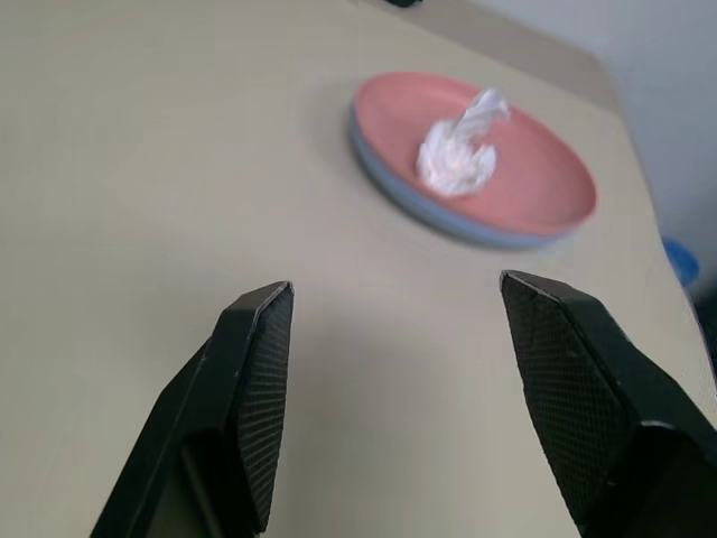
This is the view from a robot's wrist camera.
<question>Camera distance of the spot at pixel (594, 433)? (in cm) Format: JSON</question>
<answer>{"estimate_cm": 6.4}</answer>
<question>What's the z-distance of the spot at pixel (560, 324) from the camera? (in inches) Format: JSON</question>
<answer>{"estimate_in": 2.9}</answer>
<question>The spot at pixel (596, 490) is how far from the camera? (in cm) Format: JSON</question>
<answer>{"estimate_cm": 6.3}</answer>
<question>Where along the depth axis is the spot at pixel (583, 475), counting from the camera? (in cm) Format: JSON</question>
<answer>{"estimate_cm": 6.7}</answer>
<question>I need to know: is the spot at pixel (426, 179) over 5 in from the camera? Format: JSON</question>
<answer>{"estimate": true}</answer>
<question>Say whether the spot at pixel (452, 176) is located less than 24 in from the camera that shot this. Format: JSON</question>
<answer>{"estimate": true}</answer>
